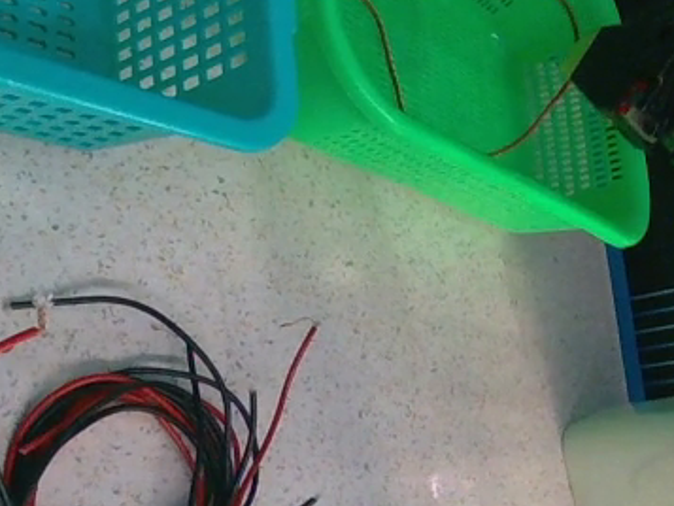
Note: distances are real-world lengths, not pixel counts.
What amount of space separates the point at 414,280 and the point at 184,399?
226 millimetres

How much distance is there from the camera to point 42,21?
352mm

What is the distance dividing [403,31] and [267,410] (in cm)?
33.3

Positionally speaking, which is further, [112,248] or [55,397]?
[112,248]

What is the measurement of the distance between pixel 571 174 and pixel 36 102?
49.0 centimetres

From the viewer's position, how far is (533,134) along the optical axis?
26.79 inches

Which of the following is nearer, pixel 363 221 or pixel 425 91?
pixel 363 221

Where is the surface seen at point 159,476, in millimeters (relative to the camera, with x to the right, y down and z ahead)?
(-84, 106, 337)

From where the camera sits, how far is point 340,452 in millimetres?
430

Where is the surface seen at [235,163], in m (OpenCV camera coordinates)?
(-0.060, -0.052, 0.428)

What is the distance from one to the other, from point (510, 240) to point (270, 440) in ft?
1.080

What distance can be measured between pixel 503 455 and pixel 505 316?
113 mm

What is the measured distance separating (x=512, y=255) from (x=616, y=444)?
17.1 centimetres

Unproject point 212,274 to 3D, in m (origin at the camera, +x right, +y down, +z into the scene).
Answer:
(-0.067, 0.012, 0.393)

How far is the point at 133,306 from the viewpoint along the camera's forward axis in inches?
13.64

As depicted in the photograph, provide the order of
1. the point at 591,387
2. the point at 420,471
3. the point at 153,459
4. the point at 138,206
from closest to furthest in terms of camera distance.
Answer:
the point at 153,459 < the point at 138,206 < the point at 420,471 < the point at 591,387

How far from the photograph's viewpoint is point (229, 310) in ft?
1.297

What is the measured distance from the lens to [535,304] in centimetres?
64.6

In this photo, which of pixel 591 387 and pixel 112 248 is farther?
pixel 591 387

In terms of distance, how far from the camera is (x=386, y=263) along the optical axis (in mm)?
508

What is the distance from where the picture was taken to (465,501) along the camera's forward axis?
1.659 feet

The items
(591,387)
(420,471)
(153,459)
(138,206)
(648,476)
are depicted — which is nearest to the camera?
(153,459)

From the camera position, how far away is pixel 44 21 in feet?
1.157
